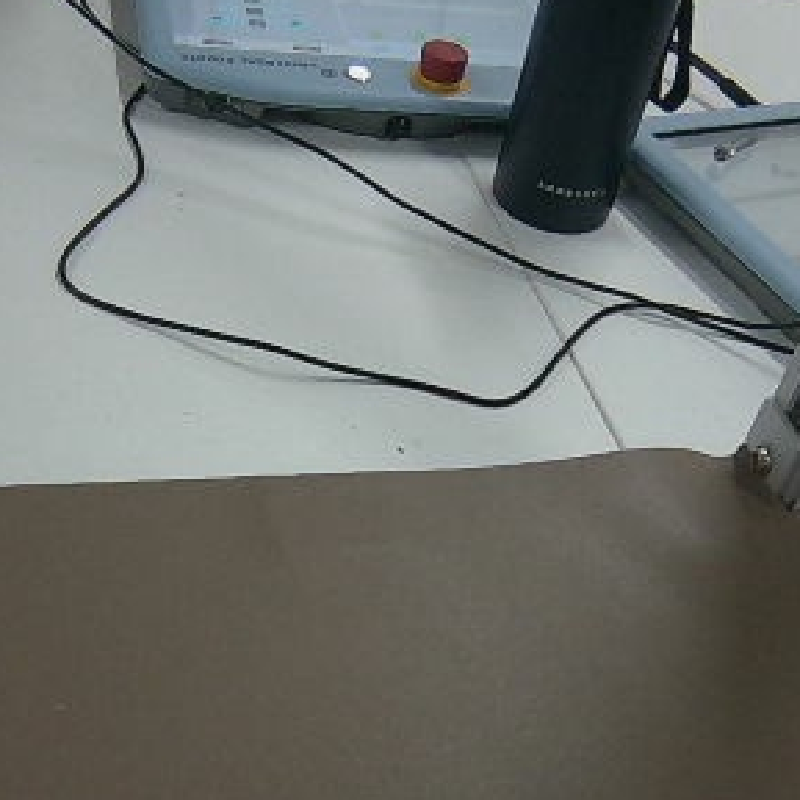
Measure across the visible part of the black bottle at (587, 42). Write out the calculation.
Physical size ≈ 6.8 cm
Endpoints: (536, 25), (659, 66)
Apparent size = √((659 − 536)² + (66 − 25)²) = 130 px
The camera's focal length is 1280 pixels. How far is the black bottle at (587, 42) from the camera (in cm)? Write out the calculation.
Distance = focal length × physical size ÷ apparent size = 1280 × 6.8 ÷ 130 = 67.0 cm
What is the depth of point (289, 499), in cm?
38.9
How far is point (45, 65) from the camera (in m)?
0.775
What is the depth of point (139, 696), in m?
0.329
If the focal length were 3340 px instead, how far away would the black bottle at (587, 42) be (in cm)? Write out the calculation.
Distance = focal length × physical size ÷ apparent size = 3340 × 6.8 ÷ 130 = 174.7 cm
